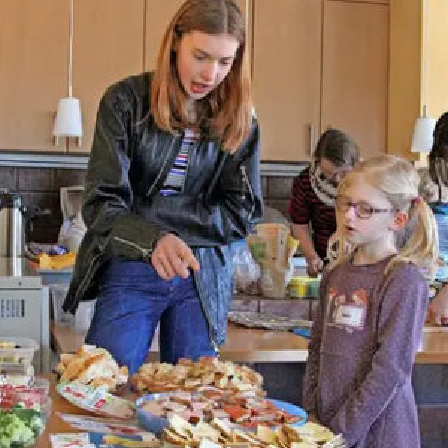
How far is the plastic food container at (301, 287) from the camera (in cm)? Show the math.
Edges: (286, 287), (319, 287)
Real size ≈ 11.2 cm
Size in pixels = 319 − 286 = 33 px
Focal length ≈ 840 px
Depth = focal length × real size ÷ size in pixels = 840 × 11.2 ÷ 33 = 285.1 cm
